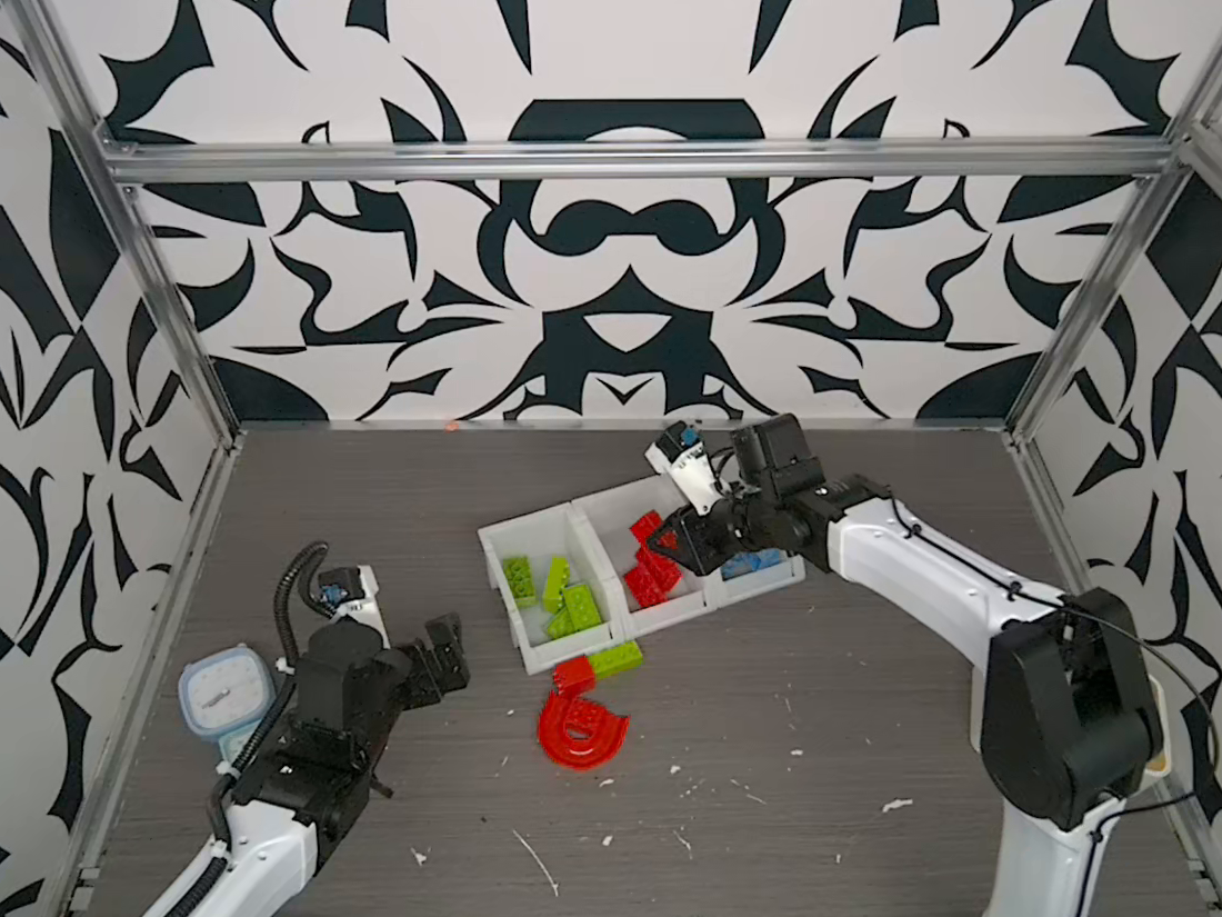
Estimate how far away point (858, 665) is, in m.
0.996
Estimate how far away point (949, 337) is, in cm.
118.2
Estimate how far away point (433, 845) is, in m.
0.862
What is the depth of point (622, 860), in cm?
85.9
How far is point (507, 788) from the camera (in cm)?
90.6
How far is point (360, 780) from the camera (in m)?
0.635
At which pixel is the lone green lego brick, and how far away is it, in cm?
(518, 568), 104.4 cm
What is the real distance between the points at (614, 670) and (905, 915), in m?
0.382
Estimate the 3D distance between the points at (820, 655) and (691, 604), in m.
0.167
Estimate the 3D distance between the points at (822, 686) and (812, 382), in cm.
48.2
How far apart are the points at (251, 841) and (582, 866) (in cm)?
40.1
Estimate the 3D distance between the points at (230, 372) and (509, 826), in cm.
76.7
